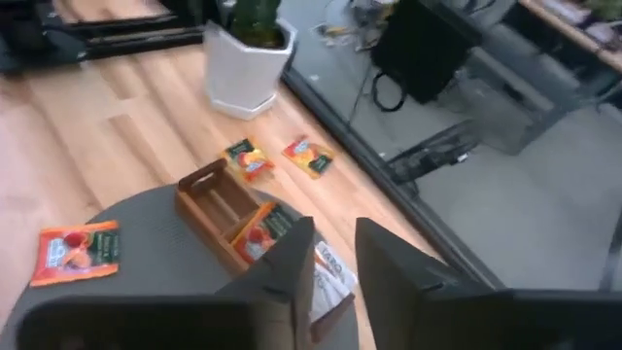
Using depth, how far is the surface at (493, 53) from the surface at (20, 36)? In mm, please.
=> Looks like 2973 mm.
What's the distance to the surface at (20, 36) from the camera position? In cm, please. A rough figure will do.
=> Estimated at 44 cm.
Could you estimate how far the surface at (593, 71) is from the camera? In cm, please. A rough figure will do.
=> 220 cm or so.
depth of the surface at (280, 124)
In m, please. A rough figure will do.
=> About 0.58 m.
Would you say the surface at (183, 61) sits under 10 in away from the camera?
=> No
